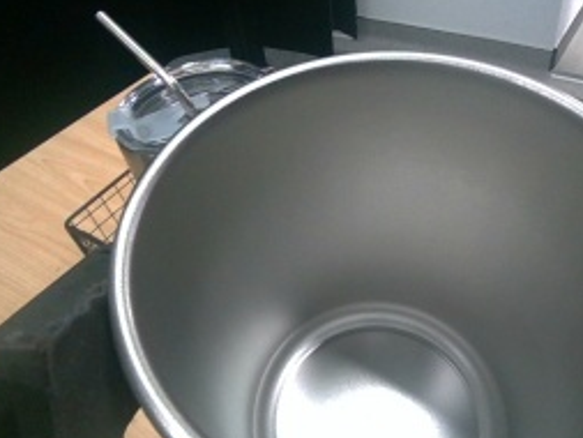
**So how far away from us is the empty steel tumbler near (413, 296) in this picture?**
11.3cm

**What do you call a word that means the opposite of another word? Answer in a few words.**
An antonym

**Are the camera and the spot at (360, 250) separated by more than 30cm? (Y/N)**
N

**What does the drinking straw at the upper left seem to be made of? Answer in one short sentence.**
It seems to be made of shiny metal.

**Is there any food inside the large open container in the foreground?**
No, it's empty.

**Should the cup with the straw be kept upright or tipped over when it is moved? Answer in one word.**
Upright

